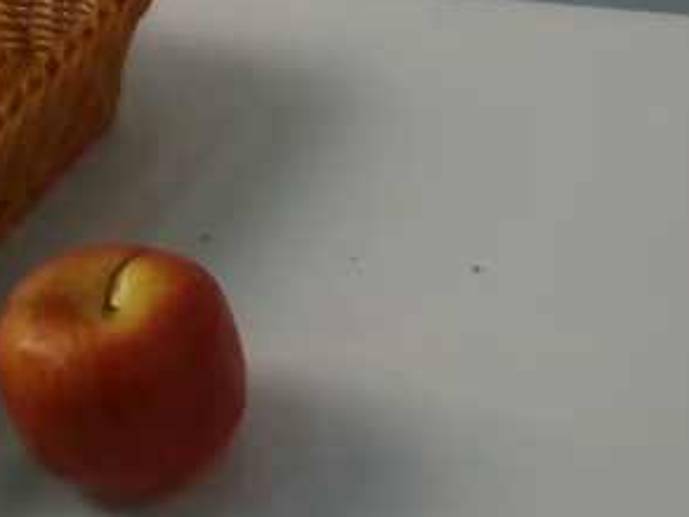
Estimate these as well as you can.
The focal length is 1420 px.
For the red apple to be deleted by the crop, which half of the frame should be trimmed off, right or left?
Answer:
left
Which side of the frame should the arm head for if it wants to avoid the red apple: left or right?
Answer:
right
